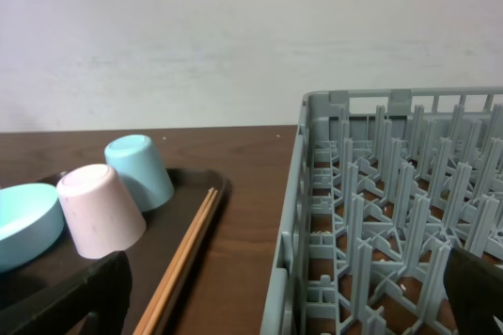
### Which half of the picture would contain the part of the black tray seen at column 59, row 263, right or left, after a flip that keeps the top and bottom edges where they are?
Right.

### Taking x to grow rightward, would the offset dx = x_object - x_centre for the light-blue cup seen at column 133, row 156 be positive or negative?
Negative.

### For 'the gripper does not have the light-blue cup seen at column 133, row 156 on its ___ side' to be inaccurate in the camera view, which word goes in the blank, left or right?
Left.

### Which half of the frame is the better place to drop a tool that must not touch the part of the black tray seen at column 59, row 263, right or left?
Right.

